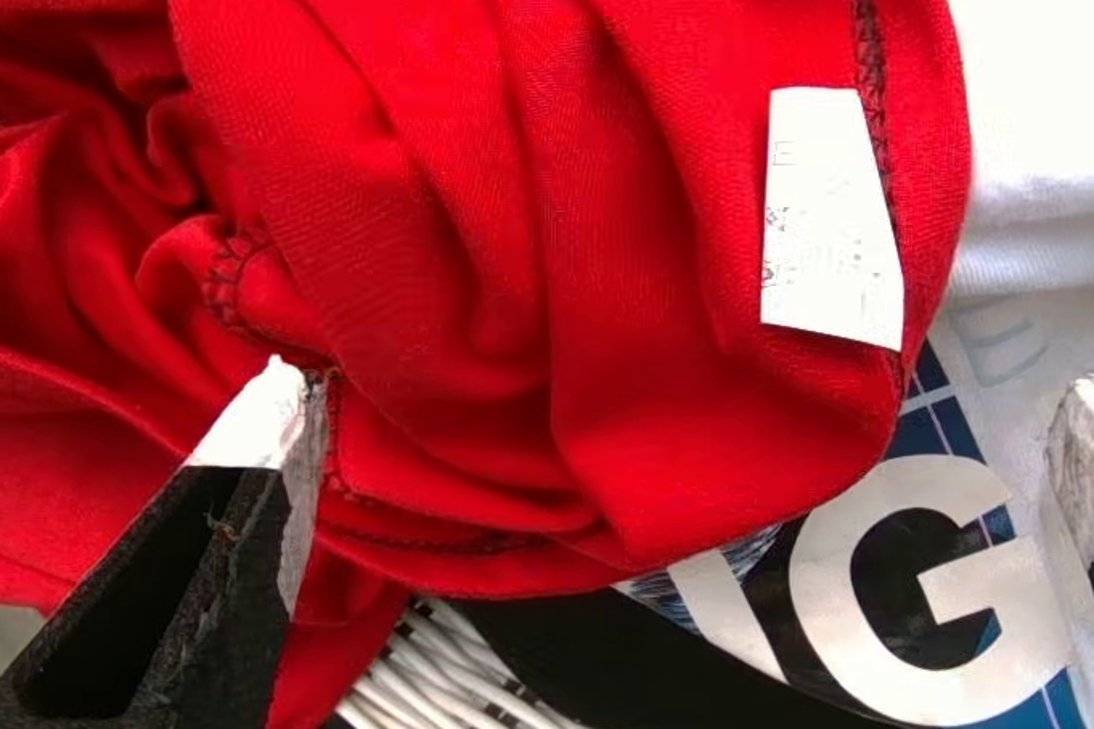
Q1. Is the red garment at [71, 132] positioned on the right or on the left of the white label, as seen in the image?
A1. Left.

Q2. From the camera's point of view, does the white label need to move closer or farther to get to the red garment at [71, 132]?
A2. Farther.

